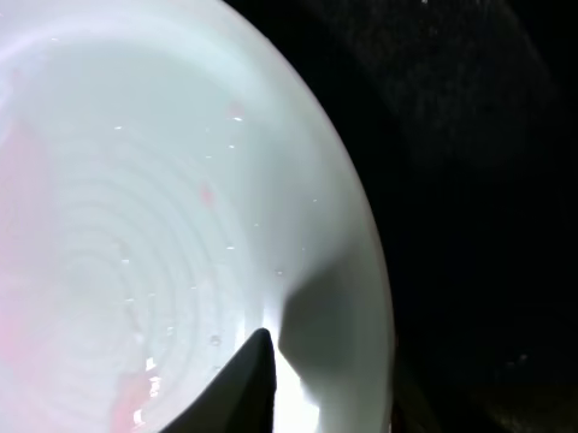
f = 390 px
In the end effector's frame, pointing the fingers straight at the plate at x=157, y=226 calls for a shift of 1.8 in left and 0.9 in up.
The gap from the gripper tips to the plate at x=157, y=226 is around 2.3 in.
